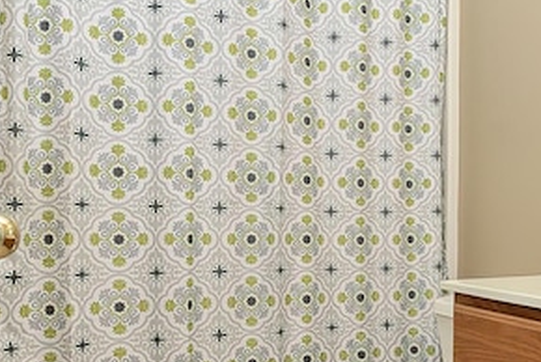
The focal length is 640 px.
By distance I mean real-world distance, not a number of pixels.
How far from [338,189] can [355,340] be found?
0.50 m

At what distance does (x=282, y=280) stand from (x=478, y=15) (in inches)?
42.3

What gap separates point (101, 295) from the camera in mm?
1841

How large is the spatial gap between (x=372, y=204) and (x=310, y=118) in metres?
0.34

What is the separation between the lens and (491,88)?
1.97m

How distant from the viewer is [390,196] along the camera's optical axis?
6.84ft

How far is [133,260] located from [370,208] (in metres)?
0.74

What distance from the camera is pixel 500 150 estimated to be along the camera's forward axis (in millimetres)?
1908

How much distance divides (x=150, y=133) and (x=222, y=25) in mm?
390

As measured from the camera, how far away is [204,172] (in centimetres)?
194

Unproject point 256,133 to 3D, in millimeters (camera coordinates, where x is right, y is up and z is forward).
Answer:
(-35, 141, 1988)

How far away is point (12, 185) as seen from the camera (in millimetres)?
1798

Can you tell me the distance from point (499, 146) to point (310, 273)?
0.71 meters

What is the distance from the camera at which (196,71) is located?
76.8 inches

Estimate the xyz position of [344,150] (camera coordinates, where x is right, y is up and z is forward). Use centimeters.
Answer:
(24, 10, 206)

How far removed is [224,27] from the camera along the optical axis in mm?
1981

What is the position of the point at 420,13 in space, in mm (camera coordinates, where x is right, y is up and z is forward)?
(507, 559, 2137)

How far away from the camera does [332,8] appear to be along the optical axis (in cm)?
208
